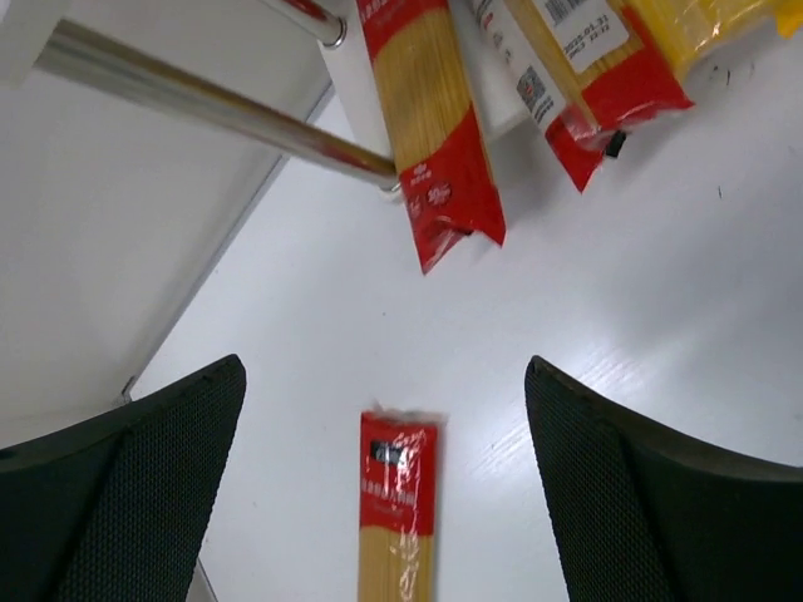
[request] How far must you still advance to be level with the red-ended spaghetti pack at (410, 40)? No need to be exact.
[reply] 32 centimeters.
[request] Which direction, left or right, aligns the end effector with the metal rail at (79, 55)?
[reply] Left.
[request] To grab the red-ended spaghetti pack at (410, 40), do I steer left or right?
[reply] Right.
[request] What's the range from the camera to the metal rail at (79, 55)? No need to be exact.
[reply] 19 centimeters.
